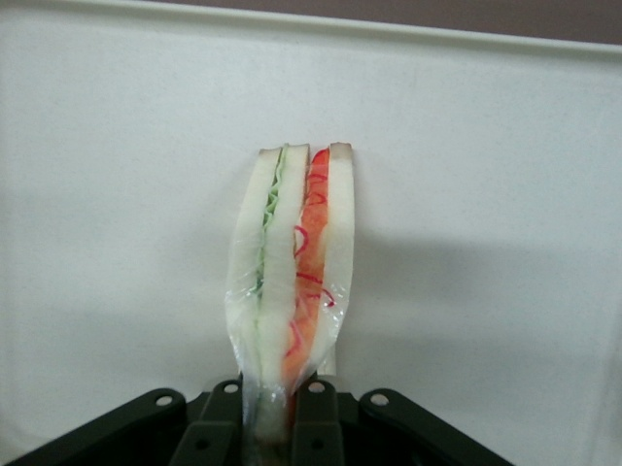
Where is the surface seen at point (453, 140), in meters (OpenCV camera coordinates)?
(0.072, -0.050, 0.194)

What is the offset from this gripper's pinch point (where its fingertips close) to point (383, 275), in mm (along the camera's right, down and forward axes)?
(50, -32, 43)

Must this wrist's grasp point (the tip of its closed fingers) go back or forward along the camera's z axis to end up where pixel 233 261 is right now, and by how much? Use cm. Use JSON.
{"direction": "back", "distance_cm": 2.2}

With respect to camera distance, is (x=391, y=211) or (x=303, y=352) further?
(x=391, y=211)

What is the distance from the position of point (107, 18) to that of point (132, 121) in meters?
0.050

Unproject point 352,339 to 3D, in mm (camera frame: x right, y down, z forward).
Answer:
(22, 57, 214)

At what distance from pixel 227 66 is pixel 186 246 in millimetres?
96

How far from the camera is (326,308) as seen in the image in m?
0.133

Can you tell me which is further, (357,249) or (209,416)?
(357,249)

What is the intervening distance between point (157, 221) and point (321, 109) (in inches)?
4.17

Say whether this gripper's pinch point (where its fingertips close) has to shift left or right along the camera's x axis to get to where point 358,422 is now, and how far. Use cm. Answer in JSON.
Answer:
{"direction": "right", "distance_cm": 2.5}

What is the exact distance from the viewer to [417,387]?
0.218m

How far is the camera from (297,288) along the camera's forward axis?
0.134 m

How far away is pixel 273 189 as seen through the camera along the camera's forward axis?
0.529ft

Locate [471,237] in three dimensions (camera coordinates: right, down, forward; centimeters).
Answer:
(8.5, 0.0, 20.2)

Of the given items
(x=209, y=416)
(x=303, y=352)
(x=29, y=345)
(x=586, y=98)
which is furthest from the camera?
(x=29, y=345)

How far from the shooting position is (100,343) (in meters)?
0.218

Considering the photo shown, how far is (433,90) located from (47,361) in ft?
0.867

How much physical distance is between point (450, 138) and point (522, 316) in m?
0.107

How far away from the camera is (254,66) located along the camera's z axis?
0.189 m

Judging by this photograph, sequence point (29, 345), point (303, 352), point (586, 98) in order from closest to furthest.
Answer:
point (303, 352)
point (586, 98)
point (29, 345)

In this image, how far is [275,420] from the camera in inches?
4.47

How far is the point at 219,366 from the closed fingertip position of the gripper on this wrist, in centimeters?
7.3

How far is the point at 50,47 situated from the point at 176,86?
2.57 inches

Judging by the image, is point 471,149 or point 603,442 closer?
point 471,149

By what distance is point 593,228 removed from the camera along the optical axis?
19.9 centimetres

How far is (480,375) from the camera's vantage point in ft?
0.708
